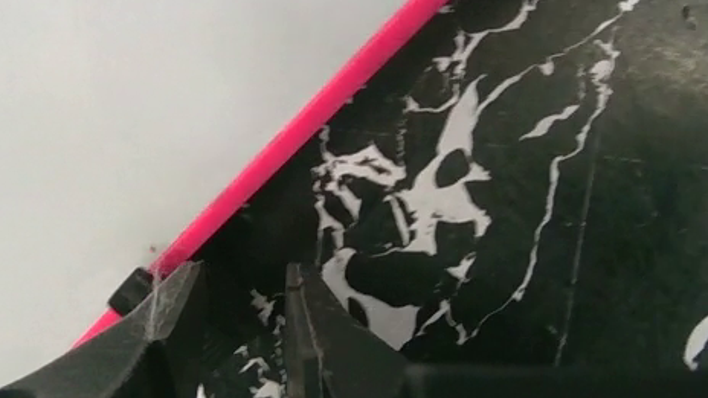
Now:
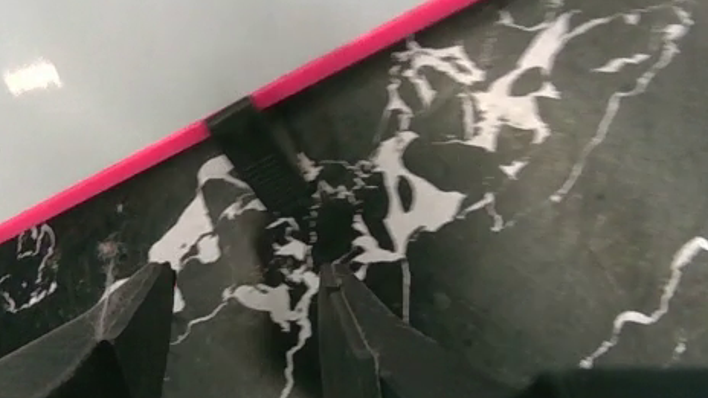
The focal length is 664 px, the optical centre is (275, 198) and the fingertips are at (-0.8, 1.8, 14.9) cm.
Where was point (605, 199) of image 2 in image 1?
[575, 286]
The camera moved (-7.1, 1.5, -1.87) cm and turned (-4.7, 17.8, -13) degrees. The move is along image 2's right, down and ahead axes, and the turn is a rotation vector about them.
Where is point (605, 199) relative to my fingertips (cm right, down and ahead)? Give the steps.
In image 1: (575, 286)
Lens distortion: small
Without the rotation = (575, 286) rotated by (4.7, -17.8, 13) degrees = (332, 264)
Shift in x = 332 - 605 = -273 px
Pixels from centre = 332 - 275 = 57 px
Depth = (focal length * move right - pixels from centre * move ahead) / shift = (664 * (-7.1) - 57 * (-1.87)) / (-273) = (-4714.4 - (-106.59)) / (-273) = -4607.81 / (-273) = 16.9 cm
Right of the camera = (x - centre x) * depth / focal length = (605 - 275) * 16.9 / 664 = 8.4 cm
Down from the camera = (y - centre y) * depth / focal length = (199 - 198) * 16.9 / 664 = 0.0 cm
From the fingertips = (right, down, depth) - fingertips = (8.4, 0.0, 16.9) - (-0.8, 1.8, 14.9) = (9.2, -1.8, 2.0) cm
Between the fingers? no
